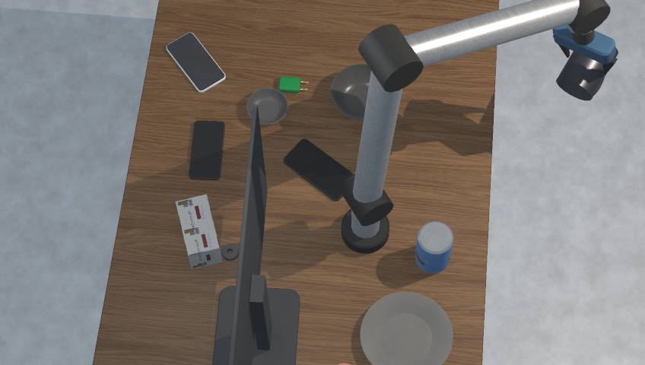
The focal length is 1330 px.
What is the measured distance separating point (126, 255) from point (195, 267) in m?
0.15

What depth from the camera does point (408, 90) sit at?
9.836 ft

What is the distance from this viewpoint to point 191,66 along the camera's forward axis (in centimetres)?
302.5

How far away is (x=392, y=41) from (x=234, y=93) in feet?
2.78

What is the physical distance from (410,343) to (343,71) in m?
0.64

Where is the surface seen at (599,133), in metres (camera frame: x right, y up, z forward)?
(0.814, 0.144, 3.892)

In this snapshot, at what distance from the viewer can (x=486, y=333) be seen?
3622mm

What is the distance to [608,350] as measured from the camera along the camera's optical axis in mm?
3595

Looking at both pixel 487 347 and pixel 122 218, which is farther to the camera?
pixel 487 347

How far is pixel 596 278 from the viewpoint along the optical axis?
3689 millimetres

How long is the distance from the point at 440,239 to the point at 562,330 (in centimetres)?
103.9

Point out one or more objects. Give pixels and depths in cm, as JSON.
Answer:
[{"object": "plate", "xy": [406, 331], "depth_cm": 273.9}, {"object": "phone", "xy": [195, 62], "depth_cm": 302.9}]

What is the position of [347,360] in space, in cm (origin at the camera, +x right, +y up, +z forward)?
(5.2, -36.4, 271.7)

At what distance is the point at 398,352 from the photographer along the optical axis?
107.04 inches

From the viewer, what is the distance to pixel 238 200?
9.455ft

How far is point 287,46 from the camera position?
10.021 feet

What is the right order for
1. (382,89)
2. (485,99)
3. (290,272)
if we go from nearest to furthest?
(382,89) → (290,272) → (485,99)

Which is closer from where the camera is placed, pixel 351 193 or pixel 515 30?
pixel 515 30
